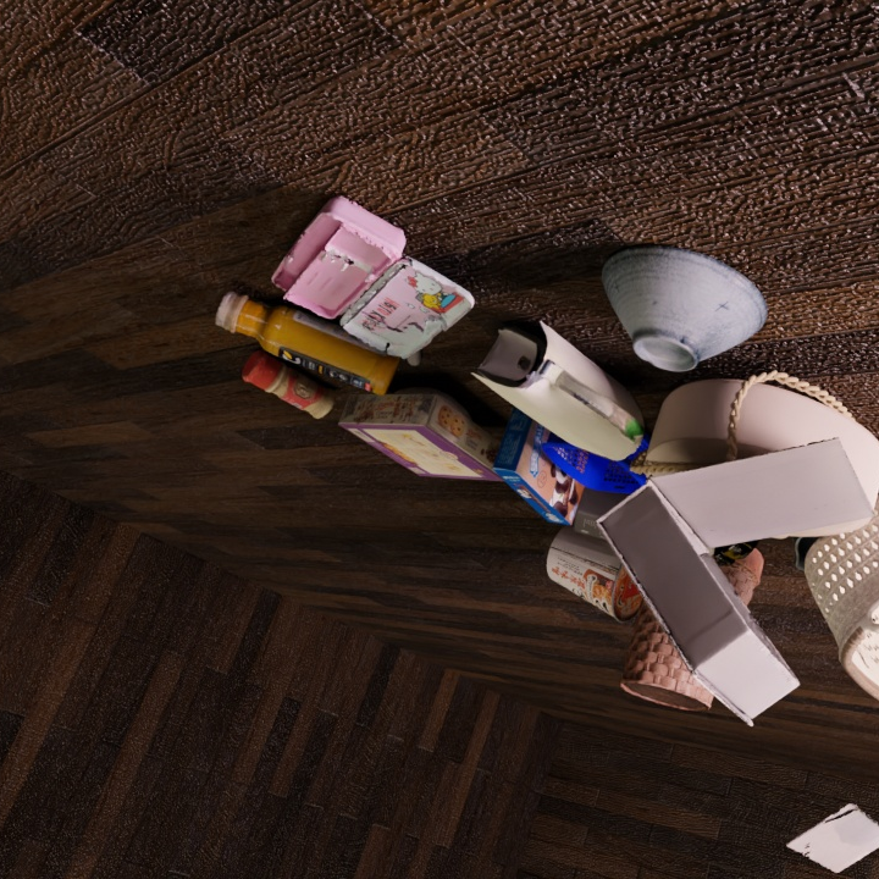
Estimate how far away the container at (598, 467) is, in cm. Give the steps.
Opposite edges: (535, 444), (647, 447)
Physical size ~ 11.9 cm
Size in the image = sqrt((647 - 535)**2 + (447 - 444)**2) = 112 px
Focal length ~ 1120 px
Depth = focal length * physical size / size in the image = 1120 * 11.9 / 112 = 119.0 cm
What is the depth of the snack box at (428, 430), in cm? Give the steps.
Opposite edges: (360, 395), (498, 480)
Physical size ~ 18.5 cm
Size in the image = sqrt((498 - 360)**2 + (480 - 395)**2) = 162 px
Depth = focal length * physical size / size in the image = 1120 * 18.5 / 162 = 127.9 cm
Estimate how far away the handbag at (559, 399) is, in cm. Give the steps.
Opposite edges: (496, 338), (639, 447)
Physical size ~ 16.6 cm
Size in the image = sqrt((639 - 496)**2 + (447 - 338)**2) = 180 px
Depth = focal length * physical size / size in the image = 1120 * 16.6 / 180 = 103.3 cm
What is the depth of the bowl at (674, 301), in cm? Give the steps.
Opposite edges: (611, 306), (767, 306)
Physical size ~ 12.3 cm
Size in the image = 767 - 611 = 156 px
Depth = focal length * physical size / size in the image = 1120 * 12.3 / 156 = 88.3 cm
